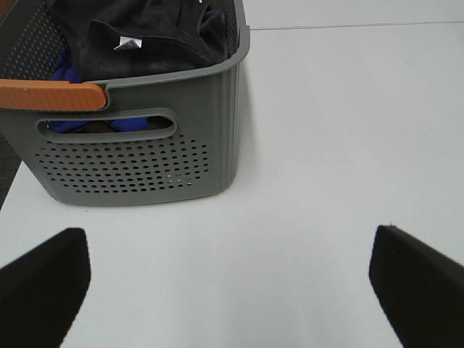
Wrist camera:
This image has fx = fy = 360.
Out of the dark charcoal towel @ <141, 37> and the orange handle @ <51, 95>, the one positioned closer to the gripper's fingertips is the orange handle.
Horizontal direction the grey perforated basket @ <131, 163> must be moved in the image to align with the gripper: right.
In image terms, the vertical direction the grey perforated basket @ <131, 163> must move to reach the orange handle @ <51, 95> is up.
